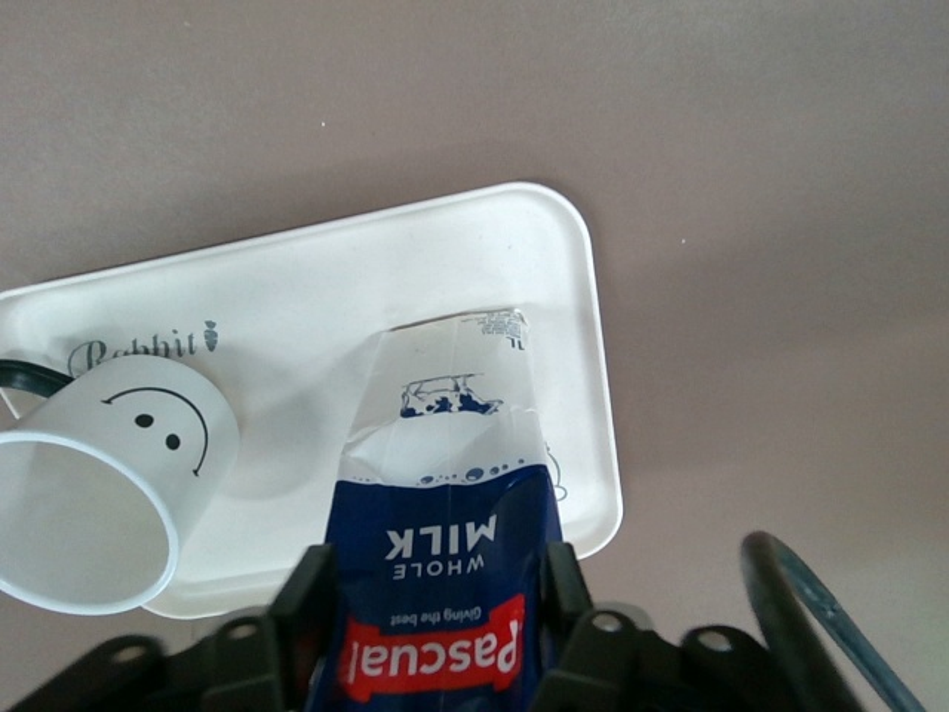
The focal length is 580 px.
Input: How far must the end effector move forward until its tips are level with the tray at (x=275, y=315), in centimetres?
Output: ~12.7 cm
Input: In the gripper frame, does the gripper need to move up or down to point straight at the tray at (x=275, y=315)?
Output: up
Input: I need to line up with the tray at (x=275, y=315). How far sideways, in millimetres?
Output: left by 88 mm
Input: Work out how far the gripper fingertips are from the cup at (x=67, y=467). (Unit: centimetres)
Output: ~19.5 cm
